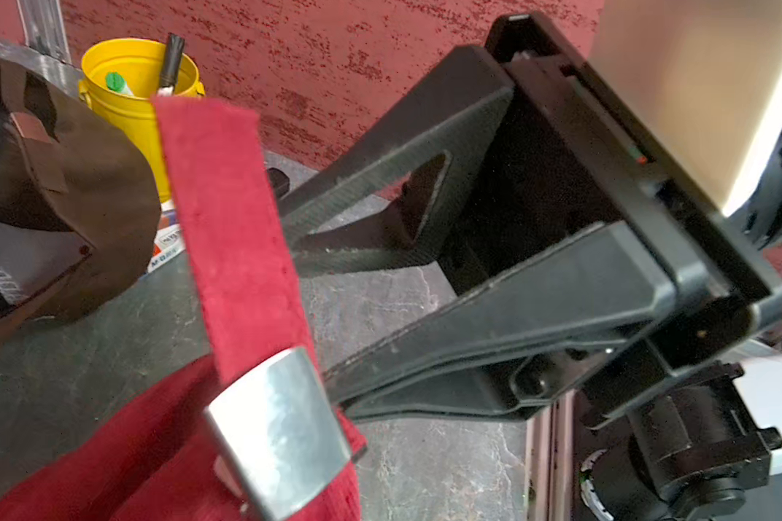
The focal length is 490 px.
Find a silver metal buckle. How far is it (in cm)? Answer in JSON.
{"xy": [284, 447], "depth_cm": 8.1}
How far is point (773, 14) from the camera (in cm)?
8.1
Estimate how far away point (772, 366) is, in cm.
32.4
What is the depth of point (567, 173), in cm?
12.1
